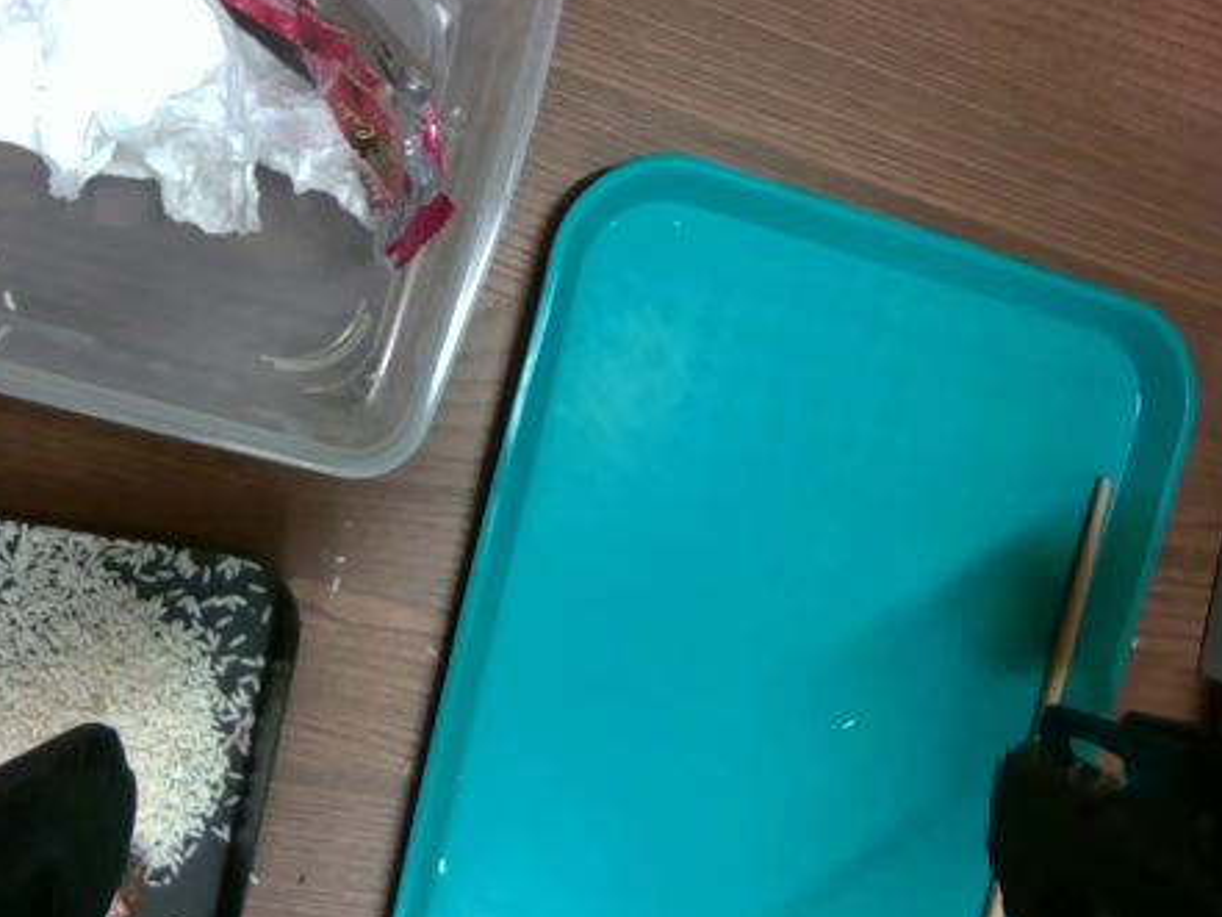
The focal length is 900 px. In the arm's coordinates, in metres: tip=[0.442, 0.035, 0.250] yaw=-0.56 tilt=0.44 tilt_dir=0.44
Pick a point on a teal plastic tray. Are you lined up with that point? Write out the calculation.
Teal plastic tray: pixel (829, 408)
Going straight down, the gripper lands at: (397, 484)
Offset right in the picture ~ 0.179 m
Offset up in the picture ~ 0.029 m
Picture right, in the arm's axes = (cos(yaw), sin(yaw)) = (cos(-0.56), sin(-0.56)) = (0.847, -0.531)
Picture up, in the arm's axes = (-sin(yaw), cos(yaw)) = (0.531, 0.847)
Move = offset right * picture right + offset up * picture up = 0.179 * (0.847, -0.531) + 0.029 * (0.531, 0.847) = (0.167, -0.070) m
Target = tip + move = (0.442, 0.035) + (0.167, -0.070) = (0.609, -0.035) m
Distance to move = sqrt(0.167**2 + (-0.070)**2) = 0.181 m
Lined up (within 0.02 m)? 0.181 >= 0.02, so no
